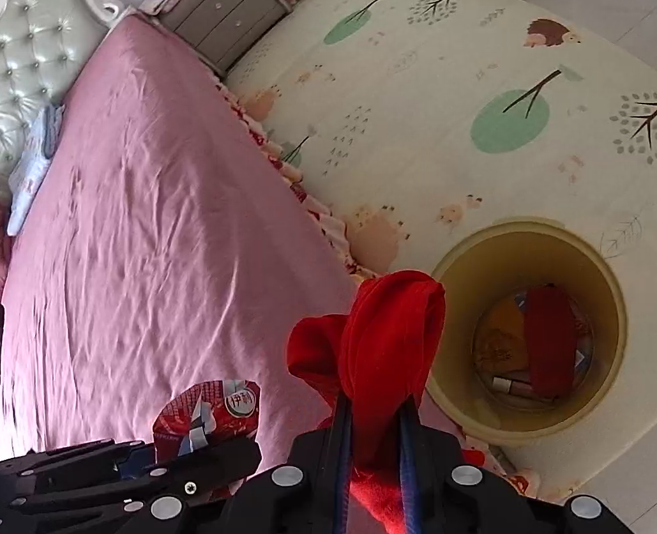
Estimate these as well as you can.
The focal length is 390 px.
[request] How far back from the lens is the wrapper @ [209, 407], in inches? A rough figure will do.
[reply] 6 inches.
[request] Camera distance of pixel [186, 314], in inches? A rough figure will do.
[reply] 16 inches.
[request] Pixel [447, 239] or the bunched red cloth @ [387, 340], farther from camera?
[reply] Pixel [447, 239].
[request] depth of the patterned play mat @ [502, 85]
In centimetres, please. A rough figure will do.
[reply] 83 centimetres.
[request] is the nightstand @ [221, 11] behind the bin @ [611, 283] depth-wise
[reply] Yes.
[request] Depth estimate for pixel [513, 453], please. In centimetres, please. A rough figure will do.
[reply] 61 centimetres.
